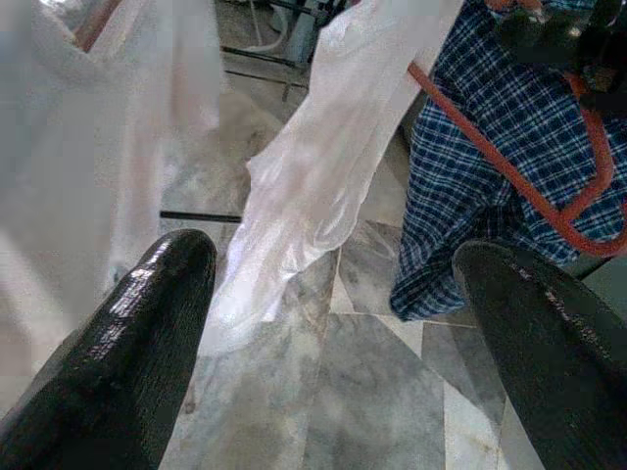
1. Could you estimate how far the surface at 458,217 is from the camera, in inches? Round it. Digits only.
21
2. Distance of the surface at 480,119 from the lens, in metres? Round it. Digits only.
0.45
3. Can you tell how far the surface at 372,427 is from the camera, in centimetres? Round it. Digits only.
83
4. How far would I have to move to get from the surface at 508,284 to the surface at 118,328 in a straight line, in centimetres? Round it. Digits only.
7
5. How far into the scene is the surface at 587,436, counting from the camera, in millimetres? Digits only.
62
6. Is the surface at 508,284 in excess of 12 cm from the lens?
no
